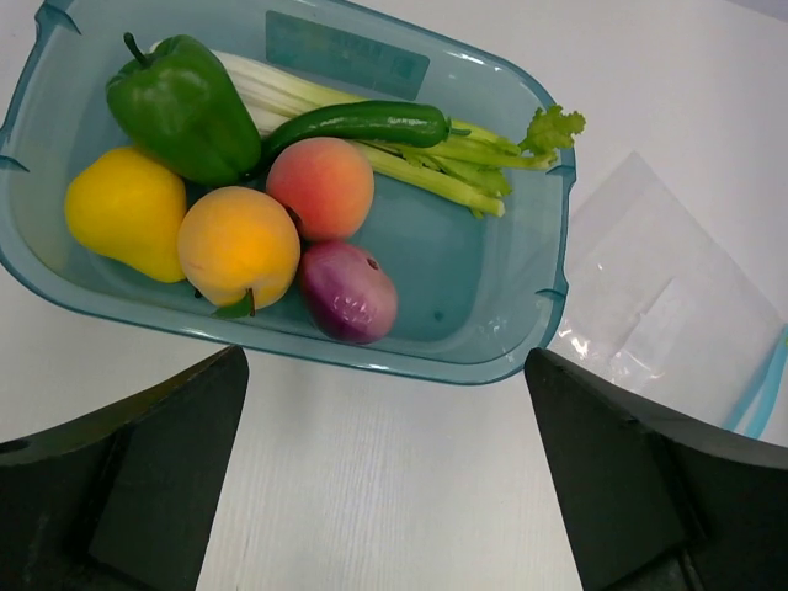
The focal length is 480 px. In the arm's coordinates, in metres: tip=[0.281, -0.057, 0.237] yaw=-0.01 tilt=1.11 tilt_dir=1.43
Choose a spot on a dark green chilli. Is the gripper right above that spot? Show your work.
Dark green chilli: pixel (357, 123)
Where the gripper would land: (314, 391)
Gap right in the image ≈ 0.015 m
Gap up in the image ≈ 0.192 m
Image right, in the arm's axes = (cos(yaw), sin(yaw)) = (cos(-0.01), sin(-0.01)) = (1.000, -0.010)
Image up, in the arm's axes = (-sin(yaw), cos(yaw)) = (0.010, 1.000)
Move = gap right × image right + gap up × image up = 0.015 × (1.000, -0.010) + 0.192 × (0.010, 1.000) = (0.017, 0.192) m
New position = tip + move = (0.281, -0.057) + (0.017, 0.192) = (0.298, 0.135) m
Distance to move = √(0.017² + 0.192²) = 0.193 m
Lined up (within 0.02 m)? 0.193 ≥ 0.02, so no
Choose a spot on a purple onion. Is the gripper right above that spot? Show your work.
Purple onion: pixel (351, 292)
Where the gripper would land: (314, 391)
Gap right in the image ≈ 0.013 m
Gap up in the image ≈ 0.060 m
Image right, in the arm's axes = (cos(yaw), sin(yaw)) = (cos(-0.01), sin(-0.01)) = (1.000, -0.010)
Image up, in the arm's axes = (-sin(yaw), cos(yaw)) = (0.010, 1.000)
Move = gap right × image right + gap up × image up = 0.013 × (1.000, -0.010) + 0.060 × (0.010, 1.000) = (0.014, 0.060) m
New position = tip + move = (0.281, -0.057) + (0.014, 0.060) = (0.295, 0.003) m
Distance to move = √(0.014² + 0.060²) = 0.062 m
Lined up (within 0.02 m)? 0.062 ≥ 0.02, so no
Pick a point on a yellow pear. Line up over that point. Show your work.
Yellow pear: pixel (127, 209)
Where the gripper would land: (314, 391)
Gap right in the image ≈ -0.126 m
Gap up in the image ≈ 0.104 m
Image right, in the arm's axes = (cos(yaw), sin(yaw)) = (cos(-0.01), sin(-0.01)) = (1.000, -0.010)
Image up, in the arm's axes = (-sin(yaw), cos(yaw)) = (0.010, 1.000)
Move = gap right × image right + gap up × image up = -0.126 × (1.000, -0.010) + 0.104 × (0.010, 1.000) = (-0.125, 0.105) m
New position = tip + move = (0.281, -0.057) + (-0.125, 0.105) = (0.156, 0.048) m
Distance to move = √((-0.125)² + 0.105²) = 0.163 m
Lined up already (within 0.02 m)? 0.163 ≥ 0.02, so no
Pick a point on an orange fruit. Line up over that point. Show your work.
Orange fruit: pixel (238, 246)
Where the gripper would land: (314, 391)
Gap right in the image ≈ -0.058 m
Gap up in the image ≈ 0.080 m
Image right, in the arm's axes = (cos(yaw), sin(yaw)) = (cos(-0.01), sin(-0.01)) = (1.000, -0.010)
Image up, in the arm's axes = (-sin(yaw), cos(yaw)) = (0.010, 1.000)
Move = gap right × image right + gap up × image up = -0.058 × (1.000, -0.010) + 0.080 × (0.010, 1.000) = (-0.057, 0.081) m
New position = tip + move = (0.281, -0.057) + (-0.057, 0.081) = (0.224, 0.024) m
Distance to move = √((-0.057)² + 0.081²) = 0.099 m
Lined up already (within 0.02 m)? 0.099 ≥ 0.02, so no
